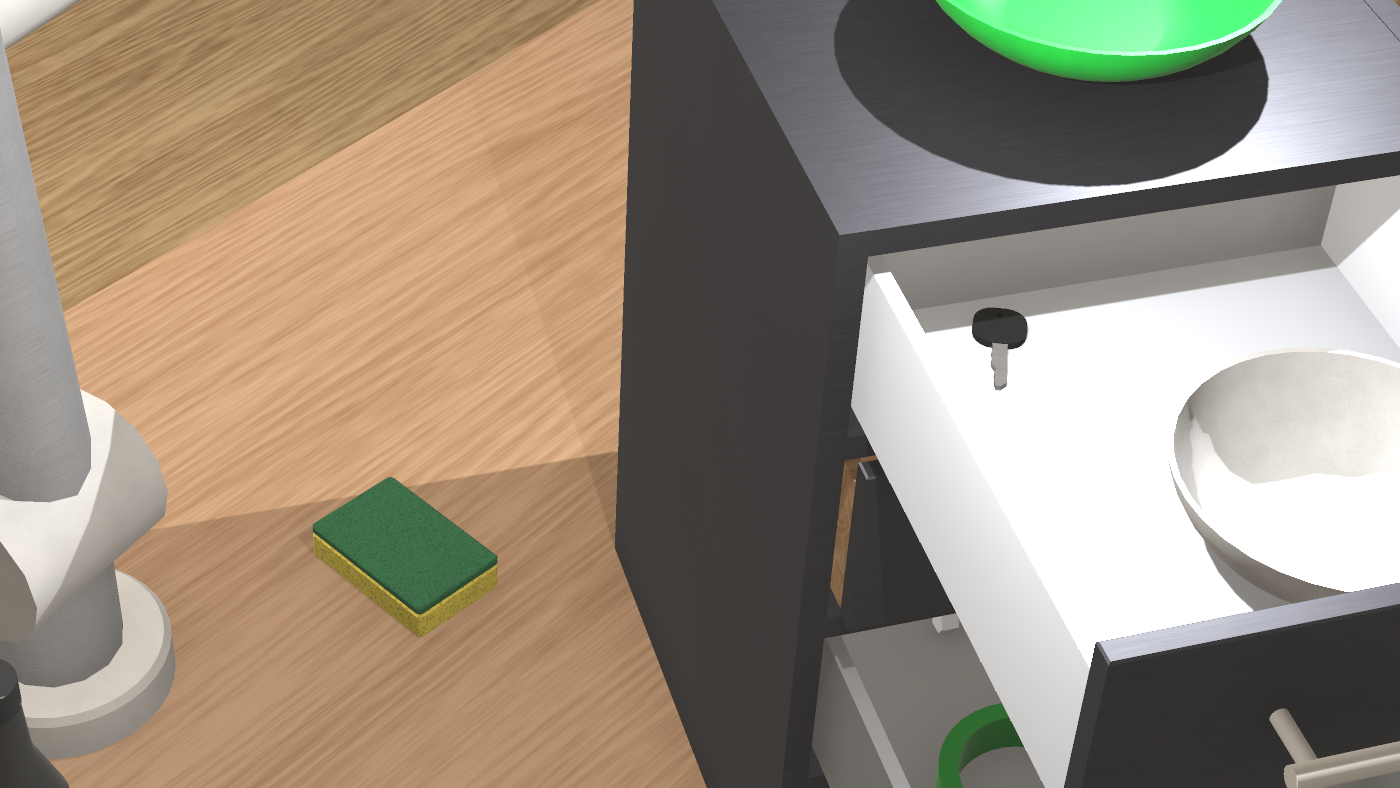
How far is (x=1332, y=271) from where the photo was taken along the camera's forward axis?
1.27m

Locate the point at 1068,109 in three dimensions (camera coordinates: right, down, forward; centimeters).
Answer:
(16.8, -12.9, 115.7)

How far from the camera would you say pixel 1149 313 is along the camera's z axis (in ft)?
4.05

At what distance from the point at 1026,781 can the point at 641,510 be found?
1.062ft

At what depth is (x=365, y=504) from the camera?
1610 mm

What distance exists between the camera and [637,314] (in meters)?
1.46

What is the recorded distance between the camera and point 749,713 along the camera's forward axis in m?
1.36

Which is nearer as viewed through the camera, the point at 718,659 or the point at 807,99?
the point at 807,99

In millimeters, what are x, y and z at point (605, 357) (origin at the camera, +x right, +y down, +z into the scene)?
(-66, -25, 1768)

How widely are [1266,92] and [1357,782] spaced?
38.6cm

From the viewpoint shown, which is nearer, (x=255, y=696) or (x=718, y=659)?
(x=718, y=659)

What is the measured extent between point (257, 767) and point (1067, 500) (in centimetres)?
57.2

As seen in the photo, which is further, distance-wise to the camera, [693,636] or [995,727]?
[693,636]

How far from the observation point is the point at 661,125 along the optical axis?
134.1 centimetres

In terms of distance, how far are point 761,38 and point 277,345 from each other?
0.67 meters

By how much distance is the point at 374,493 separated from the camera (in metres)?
1.62

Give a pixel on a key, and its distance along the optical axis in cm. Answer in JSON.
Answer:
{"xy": [999, 337], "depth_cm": 121.0}

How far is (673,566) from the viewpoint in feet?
4.85
